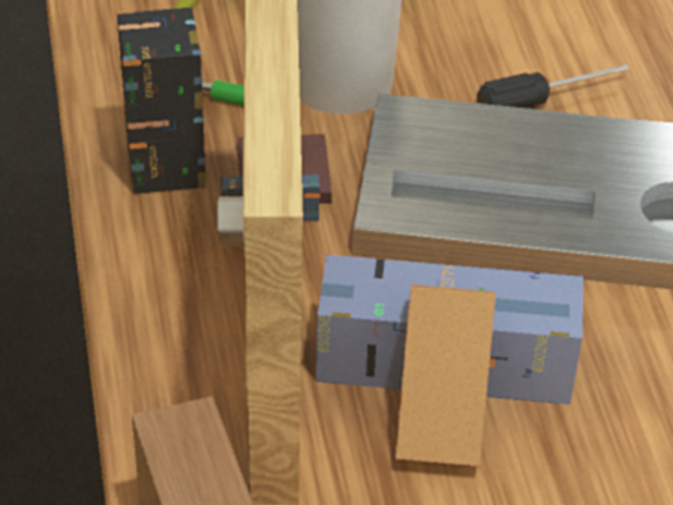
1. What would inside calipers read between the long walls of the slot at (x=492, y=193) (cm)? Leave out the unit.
2.3
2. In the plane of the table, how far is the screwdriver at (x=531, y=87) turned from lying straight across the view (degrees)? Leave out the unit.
21
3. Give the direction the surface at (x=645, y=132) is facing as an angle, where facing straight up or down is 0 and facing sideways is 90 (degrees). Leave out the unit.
0
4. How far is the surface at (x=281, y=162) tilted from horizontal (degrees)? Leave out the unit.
0
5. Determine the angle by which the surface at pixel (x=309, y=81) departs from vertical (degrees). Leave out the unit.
2
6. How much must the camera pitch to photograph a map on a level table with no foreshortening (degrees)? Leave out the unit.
46
